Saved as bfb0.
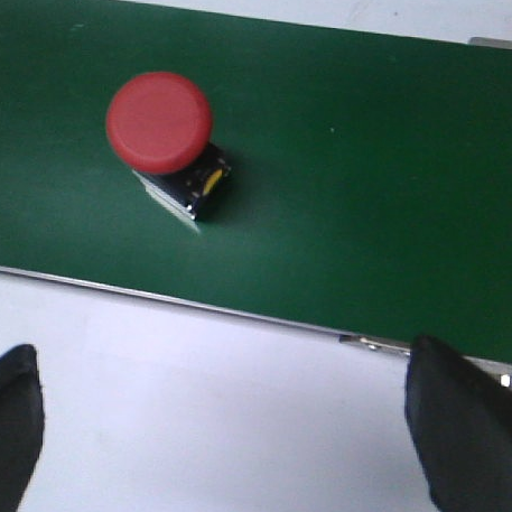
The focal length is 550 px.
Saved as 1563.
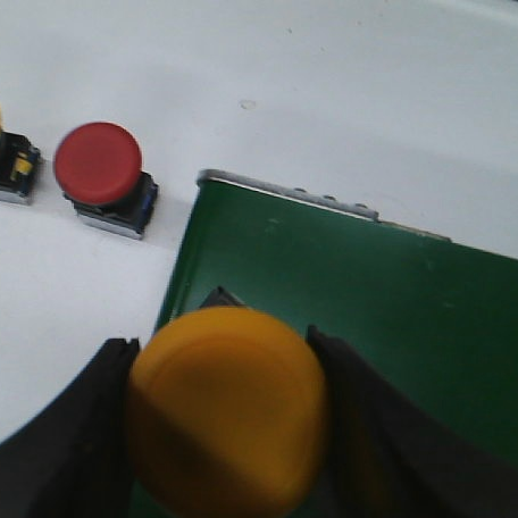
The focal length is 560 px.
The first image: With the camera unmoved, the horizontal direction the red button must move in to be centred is right.
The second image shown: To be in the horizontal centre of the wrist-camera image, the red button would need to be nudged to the right.
